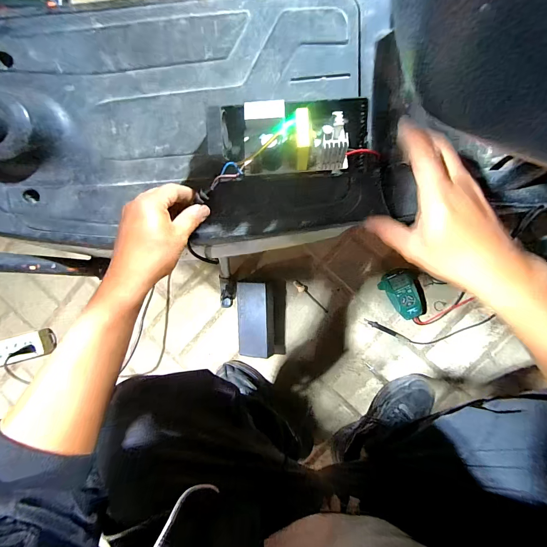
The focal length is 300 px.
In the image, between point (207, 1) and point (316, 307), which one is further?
point (316, 307)

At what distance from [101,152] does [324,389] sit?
0.629 m

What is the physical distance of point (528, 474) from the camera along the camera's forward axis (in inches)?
12.41

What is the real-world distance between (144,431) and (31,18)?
47.5cm

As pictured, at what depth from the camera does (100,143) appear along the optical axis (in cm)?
36.9

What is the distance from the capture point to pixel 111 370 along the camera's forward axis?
0.289 m

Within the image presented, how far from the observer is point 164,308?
718 mm

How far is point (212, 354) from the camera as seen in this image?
0.719 metres

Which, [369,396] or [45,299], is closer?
[369,396]

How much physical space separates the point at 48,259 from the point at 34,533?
1.042ft

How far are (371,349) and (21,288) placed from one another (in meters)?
0.876

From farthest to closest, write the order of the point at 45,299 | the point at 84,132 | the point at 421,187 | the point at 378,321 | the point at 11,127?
the point at 45,299
the point at 378,321
the point at 84,132
the point at 11,127
the point at 421,187

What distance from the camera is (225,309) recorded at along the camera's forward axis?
70.9 cm

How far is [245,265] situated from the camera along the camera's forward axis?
69.5 cm

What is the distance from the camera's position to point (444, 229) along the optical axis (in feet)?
0.805

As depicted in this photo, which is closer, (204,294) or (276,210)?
(276,210)

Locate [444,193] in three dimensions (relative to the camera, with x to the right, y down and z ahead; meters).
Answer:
(0.138, -0.064, 0.239)

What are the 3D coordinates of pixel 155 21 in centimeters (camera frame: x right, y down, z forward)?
(-13.4, -28.8, 33.9)

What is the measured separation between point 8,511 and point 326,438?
2.072 ft

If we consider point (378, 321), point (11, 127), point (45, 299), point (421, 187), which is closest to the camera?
point (421, 187)

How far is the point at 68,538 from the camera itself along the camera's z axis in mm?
220

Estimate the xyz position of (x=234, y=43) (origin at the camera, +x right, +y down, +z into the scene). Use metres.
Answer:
(-0.044, -0.260, 0.337)

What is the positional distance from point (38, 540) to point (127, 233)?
0.240 metres
